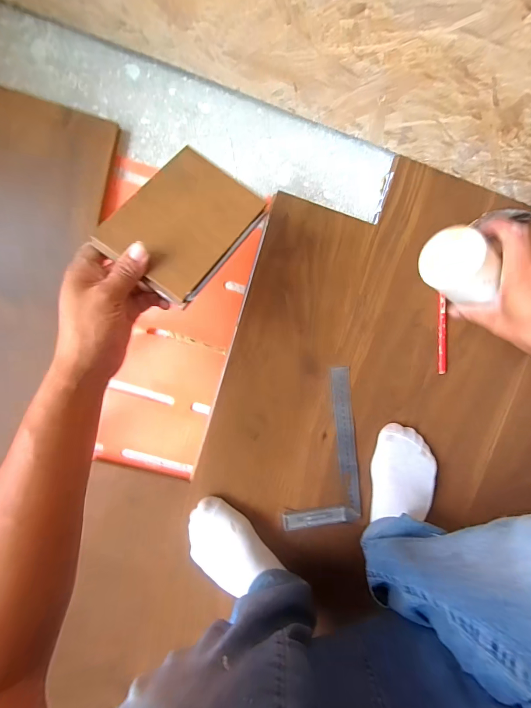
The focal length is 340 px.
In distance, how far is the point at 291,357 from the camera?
20.01 inches

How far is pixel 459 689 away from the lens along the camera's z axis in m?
0.261

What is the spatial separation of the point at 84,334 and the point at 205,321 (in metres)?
0.224

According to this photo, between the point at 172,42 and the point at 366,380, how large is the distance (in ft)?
1.633

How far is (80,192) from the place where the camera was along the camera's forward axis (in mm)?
452

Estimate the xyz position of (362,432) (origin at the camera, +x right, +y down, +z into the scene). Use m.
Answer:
(0.152, 0.123, 0.529)

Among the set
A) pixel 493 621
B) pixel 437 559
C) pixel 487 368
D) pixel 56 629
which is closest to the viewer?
pixel 493 621

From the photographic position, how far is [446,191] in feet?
1.630

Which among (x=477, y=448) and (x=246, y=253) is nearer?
(x=246, y=253)

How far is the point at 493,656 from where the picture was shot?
219 millimetres

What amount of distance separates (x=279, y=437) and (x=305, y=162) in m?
0.409

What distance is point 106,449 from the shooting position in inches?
20.34

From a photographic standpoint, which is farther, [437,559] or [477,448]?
[477,448]

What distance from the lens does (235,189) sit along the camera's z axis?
0.369m

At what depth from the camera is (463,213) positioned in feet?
1.662

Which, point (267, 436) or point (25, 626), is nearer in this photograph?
point (25, 626)

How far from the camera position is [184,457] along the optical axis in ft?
1.754

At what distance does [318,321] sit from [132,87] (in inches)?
15.99

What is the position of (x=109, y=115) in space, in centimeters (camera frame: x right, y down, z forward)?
(-21.0, -32.0, 45.3)

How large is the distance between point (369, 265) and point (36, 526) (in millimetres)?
488

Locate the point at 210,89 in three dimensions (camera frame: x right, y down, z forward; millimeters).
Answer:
(-75, -360, 462)

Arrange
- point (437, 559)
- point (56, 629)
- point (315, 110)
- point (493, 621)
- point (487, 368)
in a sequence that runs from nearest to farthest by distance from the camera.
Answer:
point (493, 621)
point (56, 629)
point (437, 559)
point (315, 110)
point (487, 368)

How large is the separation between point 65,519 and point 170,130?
1.587 feet
